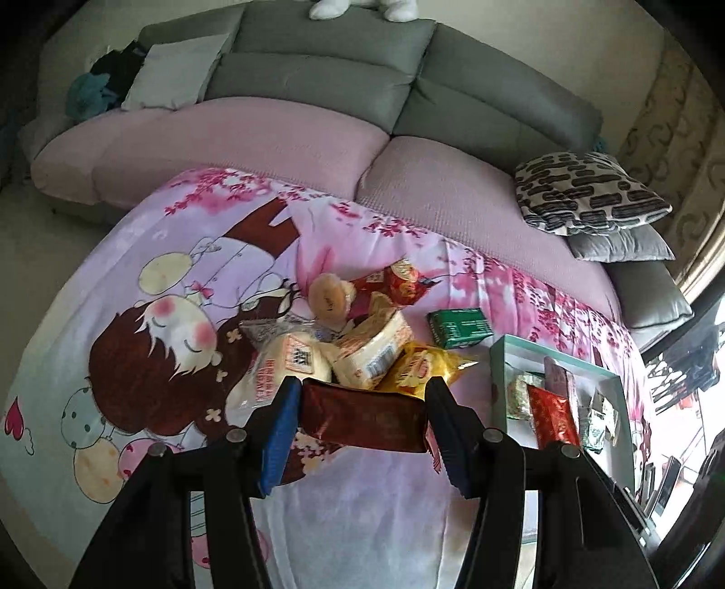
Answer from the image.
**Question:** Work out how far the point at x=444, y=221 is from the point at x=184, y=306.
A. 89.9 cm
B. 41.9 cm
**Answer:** B

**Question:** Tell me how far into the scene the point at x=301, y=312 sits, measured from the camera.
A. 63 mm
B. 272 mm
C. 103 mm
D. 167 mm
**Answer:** B

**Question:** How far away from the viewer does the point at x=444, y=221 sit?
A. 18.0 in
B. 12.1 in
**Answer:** A

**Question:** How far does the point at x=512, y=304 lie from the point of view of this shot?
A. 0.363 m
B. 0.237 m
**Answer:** A

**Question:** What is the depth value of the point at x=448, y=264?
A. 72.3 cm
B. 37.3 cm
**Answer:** B

